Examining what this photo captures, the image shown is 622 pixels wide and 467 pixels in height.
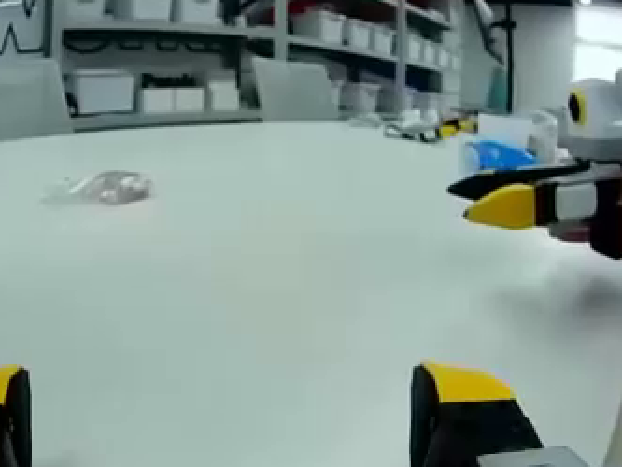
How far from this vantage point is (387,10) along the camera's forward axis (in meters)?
3.839

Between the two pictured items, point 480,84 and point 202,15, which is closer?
point 202,15

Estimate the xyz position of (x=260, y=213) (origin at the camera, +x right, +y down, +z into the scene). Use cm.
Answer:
(-5.3, -2.1, 41.6)

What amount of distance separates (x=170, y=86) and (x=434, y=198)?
283.7cm

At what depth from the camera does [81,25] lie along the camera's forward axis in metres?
1.896

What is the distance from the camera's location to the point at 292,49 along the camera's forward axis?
3423 millimetres

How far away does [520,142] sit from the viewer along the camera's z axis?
0.669m

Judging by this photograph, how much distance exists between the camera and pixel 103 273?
0.836 ft

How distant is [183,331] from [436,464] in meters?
0.162

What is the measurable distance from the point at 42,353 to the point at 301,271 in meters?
0.188

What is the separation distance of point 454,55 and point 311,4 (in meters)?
2.240

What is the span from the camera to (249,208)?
429 millimetres

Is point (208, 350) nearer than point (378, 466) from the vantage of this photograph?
No

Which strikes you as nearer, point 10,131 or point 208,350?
point 208,350

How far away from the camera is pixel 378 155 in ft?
2.797

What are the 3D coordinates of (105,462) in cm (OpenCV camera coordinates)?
(-7.1, 8.9, 11.7)

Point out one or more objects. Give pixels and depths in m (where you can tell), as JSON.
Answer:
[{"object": "white table", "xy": [230, 294], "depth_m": 0.253}, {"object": "small clear resealable bag", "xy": [103, 187]}]

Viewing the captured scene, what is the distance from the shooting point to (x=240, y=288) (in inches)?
10.33
